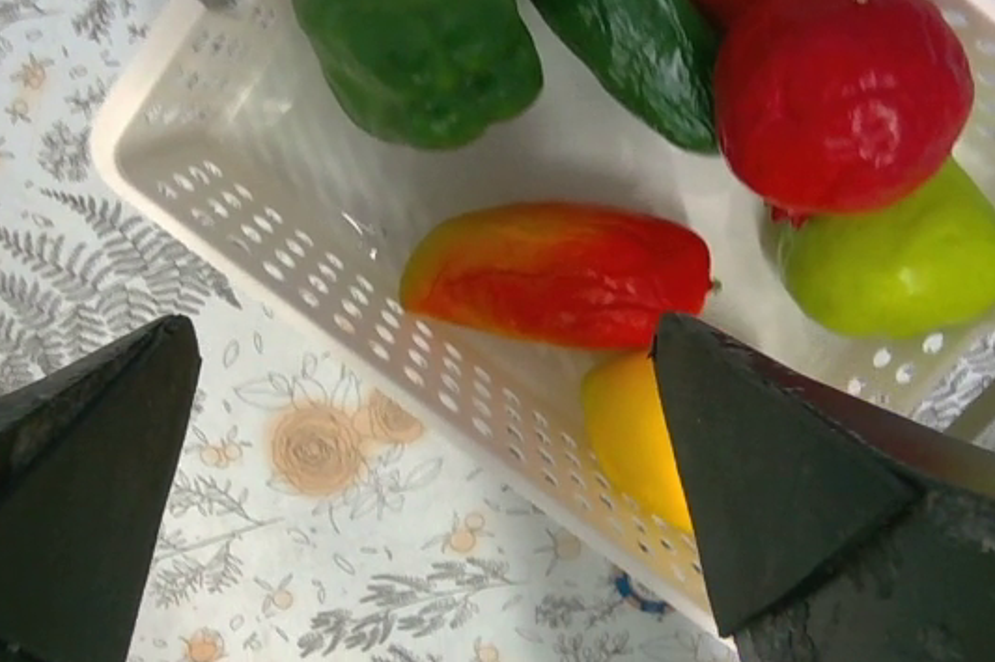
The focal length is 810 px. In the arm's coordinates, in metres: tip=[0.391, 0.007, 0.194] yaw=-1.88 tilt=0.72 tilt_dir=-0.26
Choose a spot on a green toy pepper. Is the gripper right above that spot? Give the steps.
Green toy pepper: pixel (406, 8)
Where the gripper would land: (448, 205)
Error right in the picture ≈ -0.010 m
Error up in the picture ≈ 0.070 m
Picture right, in the arm's axes = (cos(yaw), sin(yaw)) = (cos(-1.88), sin(-1.88)) = (-0.304, -0.953)
Picture up, in the arm's axes = (-sin(yaw), cos(yaw)) = (0.953, -0.304)
Move = error right × picture right + error up × picture up = -0.010 × (-0.304, -0.953) + 0.070 × (0.953, -0.304) = (0.070, -0.012) m
New position = tip + move = (0.391, 0.007) + (0.070, -0.012) = (0.461, -0.005) m
Length of the move = √(0.070² + (-0.012)²) = 0.071 m
Lined up (within 0.02 m)? 0.071 ≥ 0.02, so no
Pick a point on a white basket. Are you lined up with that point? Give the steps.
White basket: pixel (230, 153)
Where the gripper would land: (448, 205)
Error right in the picture ≈ -0.089 m
Error up in the picture ≈ 0.022 m
Picture right, in the arm's axes = (cos(yaw), sin(yaw)) = (cos(-1.88), sin(-1.88)) = (-0.304, -0.953)
Picture up, in the arm's axes = (-sin(yaw), cos(yaw)) = (0.953, -0.304)
Move = error right × picture right + error up × picture up = -0.089 × (-0.304, -0.953) + 0.022 × (0.953, -0.304) = (0.048, 0.078) m
New position = tip + move = (0.391, 0.007) + (0.048, 0.078) = (0.439, 0.085) m
Length of the move = √(0.048² + 0.078²) = 0.092 m
Lined up (within 0.02 m)? 0.092 ≥ 0.02, so no
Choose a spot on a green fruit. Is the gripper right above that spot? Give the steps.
Green fruit: pixel (895, 271)
Where the gripper would land: (448, 205)
Error right in the picture ≈ 0.150 m
Error up in the picture ≈ -0.014 m
Picture right, in the arm's axes = (cos(yaw), sin(yaw)) = (cos(-1.88), sin(-1.88)) = (-0.304, -0.953)
Picture up, in the arm's axes = (-sin(yaw), cos(yaw)) = (0.953, -0.304)
Move = error right × picture right + error up × picture up = 0.150 × (-0.304, -0.953) + (-0.014) × (0.953, -0.304) = (-0.059, -0.139) m
New position = tip + move = (0.391, 0.007) + (-0.059, -0.139) = (0.332, -0.132) m
Length of the move = √((-0.059)² + (-0.139)²) = 0.151 m
Lined up (within 0.02 m)? 0.151 ≥ 0.02, so no
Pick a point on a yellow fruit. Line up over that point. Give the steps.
Yellow fruit: pixel (626, 427)
Where the gripper would land: (448, 205)
Error right in the picture ≈ 0.066 m
Error up in the picture ≈ -0.075 m
Picture right, in the arm's axes = (cos(yaw), sin(yaw)) = (cos(-1.88), sin(-1.88)) = (-0.304, -0.953)
Picture up, in the arm's axes = (-sin(yaw), cos(yaw)) = (0.953, -0.304)
Move = error right × picture right + error up × picture up = 0.066 × (-0.304, -0.953) + (-0.075) × (0.953, -0.304) = (-0.092, -0.040) m
New position = tip + move = (0.391, 0.007) + (-0.092, -0.040) = (0.299, -0.033) m
Length of the move = √((-0.092)² + (-0.040)²) = 0.100 m
Lined up to begin with (within 0.02 m)? 0.100 ≥ 0.02, so no
